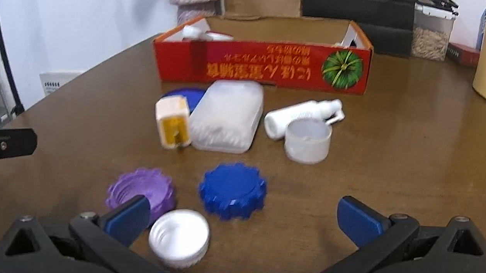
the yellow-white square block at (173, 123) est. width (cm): 3.3
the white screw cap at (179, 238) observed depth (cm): 18.4
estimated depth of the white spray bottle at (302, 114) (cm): 30.5
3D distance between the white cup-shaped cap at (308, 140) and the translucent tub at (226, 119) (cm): 8.2
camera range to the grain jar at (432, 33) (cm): 54.2
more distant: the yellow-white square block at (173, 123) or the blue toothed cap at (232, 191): yellow-white square block
